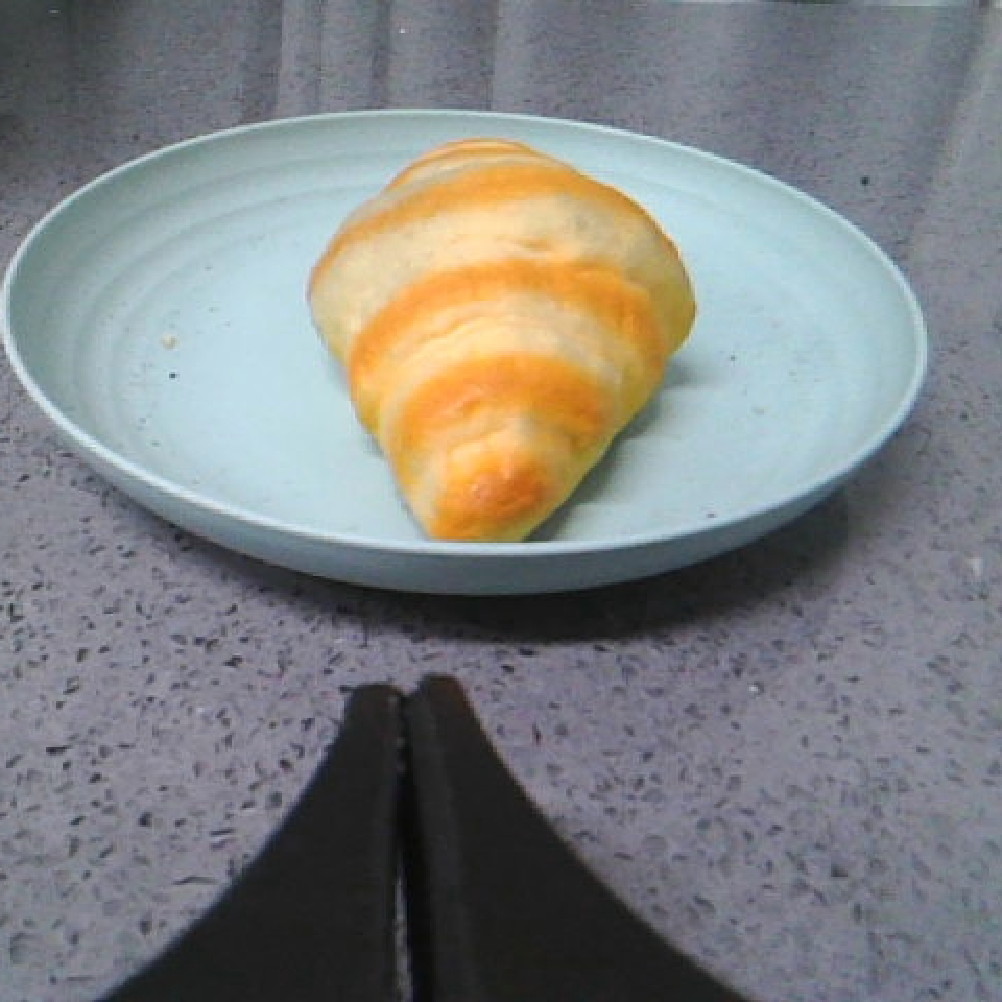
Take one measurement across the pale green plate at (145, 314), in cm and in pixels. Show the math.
Physical size: about 18.6 cm
Edges: (1, 334), (925, 371)
Size in pixels = sqrt((925 - 1)^2 + (371 - 334)^2) = 925 px
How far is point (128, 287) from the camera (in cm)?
26.7
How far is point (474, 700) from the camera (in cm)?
17.5
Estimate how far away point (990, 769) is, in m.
0.17
